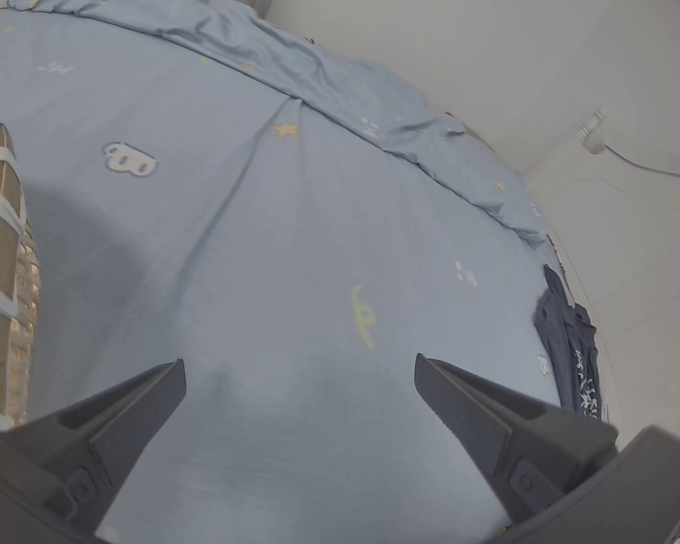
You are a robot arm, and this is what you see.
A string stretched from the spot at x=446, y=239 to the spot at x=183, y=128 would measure 36.1 centimetres.
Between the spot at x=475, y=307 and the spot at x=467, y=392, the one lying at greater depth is the spot at x=475, y=307.
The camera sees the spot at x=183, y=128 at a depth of 19.5 centimetres.
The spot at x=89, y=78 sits 14.9 centimetres from the camera.
